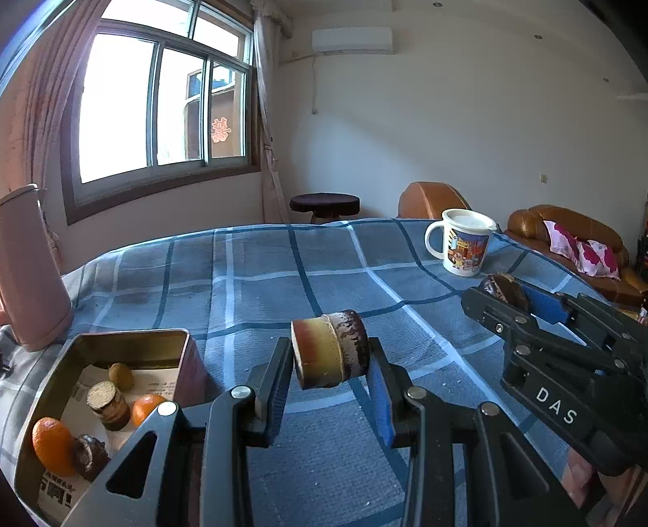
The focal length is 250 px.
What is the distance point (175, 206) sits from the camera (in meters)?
1.319

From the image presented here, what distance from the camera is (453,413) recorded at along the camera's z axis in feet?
0.212

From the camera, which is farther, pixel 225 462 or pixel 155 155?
pixel 155 155

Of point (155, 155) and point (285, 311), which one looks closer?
point (285, 311)

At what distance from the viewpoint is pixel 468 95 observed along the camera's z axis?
1.783m

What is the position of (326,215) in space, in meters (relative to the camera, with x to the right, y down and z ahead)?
(0.024, -0.406, 2.126)

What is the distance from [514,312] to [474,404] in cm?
11.3

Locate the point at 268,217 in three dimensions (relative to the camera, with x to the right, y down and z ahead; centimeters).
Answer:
(-55.4, -46.6, 247.1)

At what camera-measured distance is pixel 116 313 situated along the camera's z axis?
0.857 feet

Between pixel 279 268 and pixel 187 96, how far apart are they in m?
1.751

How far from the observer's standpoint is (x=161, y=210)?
120.7 centimetres

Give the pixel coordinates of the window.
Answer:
[220,130]

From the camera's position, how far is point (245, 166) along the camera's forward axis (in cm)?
204.0

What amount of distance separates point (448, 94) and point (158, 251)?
8.777 feet

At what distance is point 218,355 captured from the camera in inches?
8.54

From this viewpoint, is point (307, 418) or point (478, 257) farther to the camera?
point (478, 257)

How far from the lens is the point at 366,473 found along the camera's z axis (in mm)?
118

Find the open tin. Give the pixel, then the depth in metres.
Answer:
(131, 339), 0.176 metres

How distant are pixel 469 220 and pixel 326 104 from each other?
237.3 centimetres
